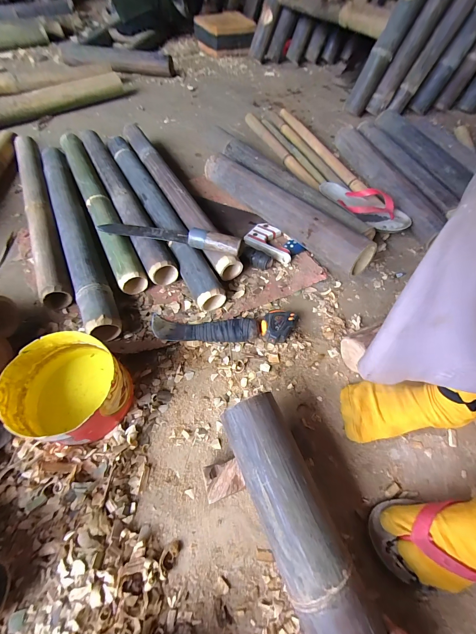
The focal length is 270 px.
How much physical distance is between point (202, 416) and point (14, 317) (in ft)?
1.357

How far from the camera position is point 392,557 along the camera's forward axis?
35.6 cm

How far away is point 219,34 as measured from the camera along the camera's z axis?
4.152ft

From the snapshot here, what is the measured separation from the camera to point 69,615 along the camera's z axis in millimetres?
315

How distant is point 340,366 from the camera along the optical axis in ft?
1.658

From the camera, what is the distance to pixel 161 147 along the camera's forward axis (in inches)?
34.48

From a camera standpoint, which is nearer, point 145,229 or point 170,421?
point 170,421

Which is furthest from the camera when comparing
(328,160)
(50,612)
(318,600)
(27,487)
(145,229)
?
(328,160)

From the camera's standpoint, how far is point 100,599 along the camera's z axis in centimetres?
32.3

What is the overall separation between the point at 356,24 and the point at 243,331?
1116 mm

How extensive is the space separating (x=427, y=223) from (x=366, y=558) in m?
0.629

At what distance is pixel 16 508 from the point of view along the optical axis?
371 millimetres

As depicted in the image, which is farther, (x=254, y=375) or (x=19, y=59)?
(x=19, y=59)

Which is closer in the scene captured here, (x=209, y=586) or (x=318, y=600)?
(x=318, y=600)

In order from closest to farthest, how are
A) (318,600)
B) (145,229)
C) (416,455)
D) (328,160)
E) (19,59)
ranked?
(318,600)
(416,455)
(145,229)
(328,160)
(19,59)

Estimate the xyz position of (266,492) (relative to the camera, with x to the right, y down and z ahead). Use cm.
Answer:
(3.4, 20.3, 31.6)

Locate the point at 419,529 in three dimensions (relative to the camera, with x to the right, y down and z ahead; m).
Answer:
(0.232, 0.272, 0.349)

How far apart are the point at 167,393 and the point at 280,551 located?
0.882 ft

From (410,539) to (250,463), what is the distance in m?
0.231

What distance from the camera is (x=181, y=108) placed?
3.380ft

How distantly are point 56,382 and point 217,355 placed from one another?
26.6cm

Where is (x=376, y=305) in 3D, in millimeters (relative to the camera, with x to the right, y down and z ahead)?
(294, -25, 577)

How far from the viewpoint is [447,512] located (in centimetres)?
35.2
